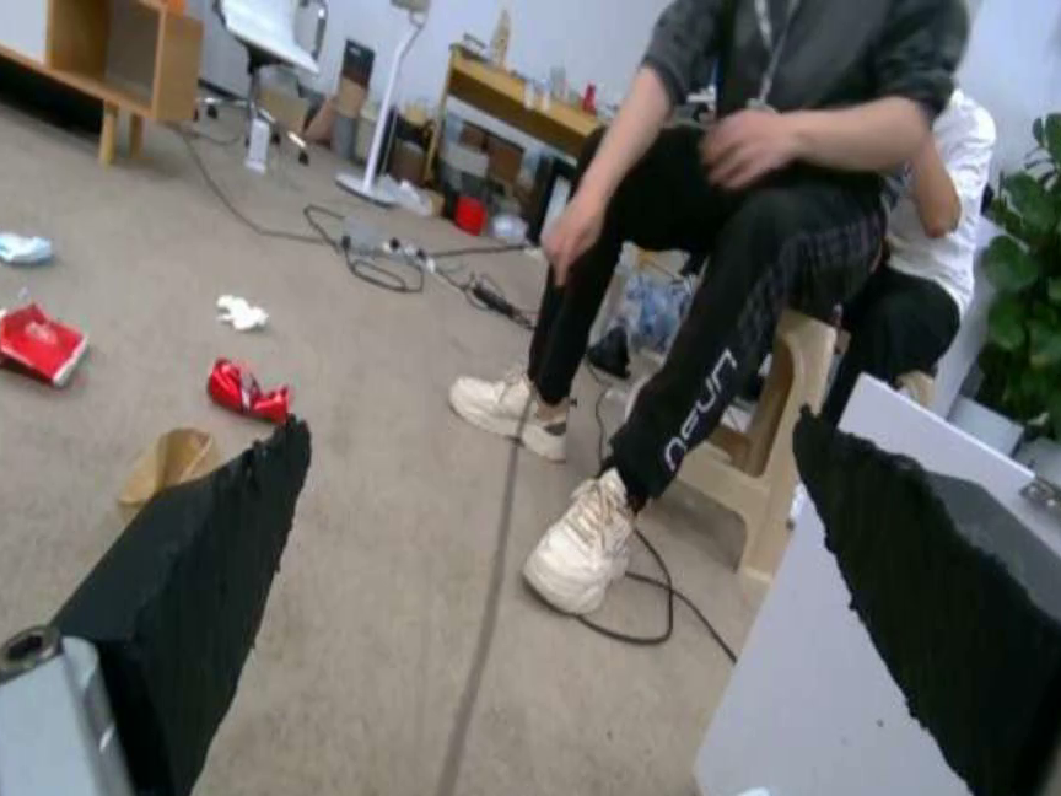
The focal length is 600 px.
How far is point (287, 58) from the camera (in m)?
2.986
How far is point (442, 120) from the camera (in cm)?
384.6
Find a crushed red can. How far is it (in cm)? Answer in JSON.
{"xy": [235, 388], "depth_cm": 96.0}
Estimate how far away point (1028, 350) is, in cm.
301.4
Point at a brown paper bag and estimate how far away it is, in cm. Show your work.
Position in the image: (182, 456)
Edge pixels: (122, 490), (211, 438)
Span in pixels = √((211 - 122)² + (490 - 438)²) = 103 px
Real span ≈ 11.8 cm
Depth = focal length × real span / span in pixels = 600 × 11.8 / 103 = 68.7 cm
